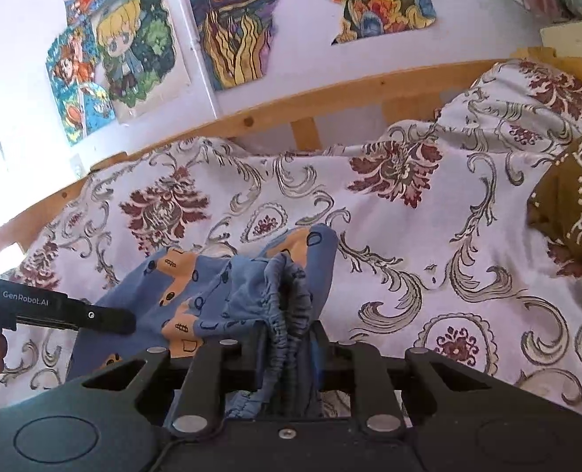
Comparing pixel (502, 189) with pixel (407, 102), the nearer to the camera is pixel (502, 189).
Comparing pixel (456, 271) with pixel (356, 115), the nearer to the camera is pixel (456, 271).
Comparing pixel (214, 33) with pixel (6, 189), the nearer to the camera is pixel (214, 33).
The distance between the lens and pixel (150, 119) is 77.4 cm.
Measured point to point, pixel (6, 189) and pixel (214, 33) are 117.3 cm apart.
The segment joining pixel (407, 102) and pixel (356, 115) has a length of 10.7 cm.
